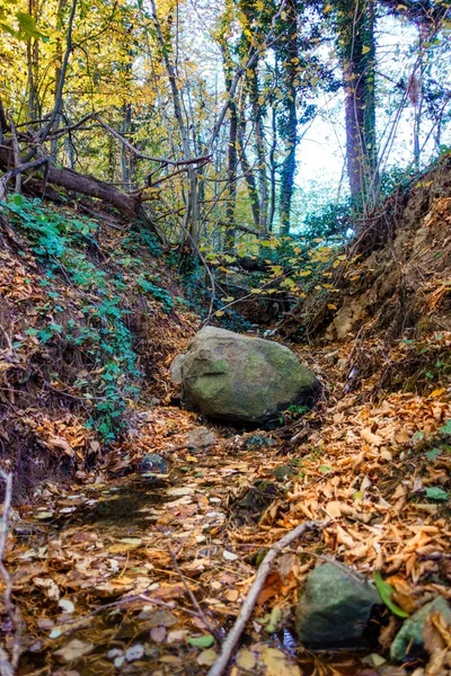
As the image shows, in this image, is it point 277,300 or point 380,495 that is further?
point 277,300

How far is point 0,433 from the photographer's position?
280cm

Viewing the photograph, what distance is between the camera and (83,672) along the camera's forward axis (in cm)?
137

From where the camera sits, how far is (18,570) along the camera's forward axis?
195cm

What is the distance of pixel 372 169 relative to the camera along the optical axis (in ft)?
23.2

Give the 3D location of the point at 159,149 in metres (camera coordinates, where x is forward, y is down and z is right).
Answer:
(11.12, -4.86, -1.70)

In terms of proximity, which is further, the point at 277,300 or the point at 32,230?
the point at 277,300

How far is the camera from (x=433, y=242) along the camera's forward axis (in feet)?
15.4

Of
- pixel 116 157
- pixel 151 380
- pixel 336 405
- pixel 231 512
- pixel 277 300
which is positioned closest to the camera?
pixel 231 512

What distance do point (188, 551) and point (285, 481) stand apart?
2.32 ft

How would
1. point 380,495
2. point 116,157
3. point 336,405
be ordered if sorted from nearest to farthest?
point 380,495
point 336,405
point 116,157

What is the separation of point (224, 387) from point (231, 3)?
20.5 ft

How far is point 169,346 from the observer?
5766 mm

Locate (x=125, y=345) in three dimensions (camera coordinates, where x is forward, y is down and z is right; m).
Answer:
(4.66, 0.08, -1.08)

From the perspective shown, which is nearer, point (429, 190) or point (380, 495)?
point (380, 495)

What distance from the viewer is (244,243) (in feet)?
23.2

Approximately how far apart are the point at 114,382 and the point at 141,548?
2.02 meters

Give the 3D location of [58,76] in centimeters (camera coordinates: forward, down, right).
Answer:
(688, -417, -266)

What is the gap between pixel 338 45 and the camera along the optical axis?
30.0ft

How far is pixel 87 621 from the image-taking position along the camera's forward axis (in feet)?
5.30

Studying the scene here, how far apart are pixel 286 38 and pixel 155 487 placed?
34.6 ft

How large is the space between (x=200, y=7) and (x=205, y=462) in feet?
25.4

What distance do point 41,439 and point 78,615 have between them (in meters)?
1.61
